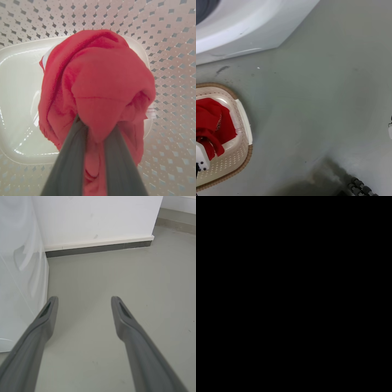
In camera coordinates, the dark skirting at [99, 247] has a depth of 86.7 cm.
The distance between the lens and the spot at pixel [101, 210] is 71.0 cm.
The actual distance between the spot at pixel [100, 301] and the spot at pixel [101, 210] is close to 48.0 cm.
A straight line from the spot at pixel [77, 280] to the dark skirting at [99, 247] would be 29.7 cm long.
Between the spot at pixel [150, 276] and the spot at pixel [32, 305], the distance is 61.1 cm.
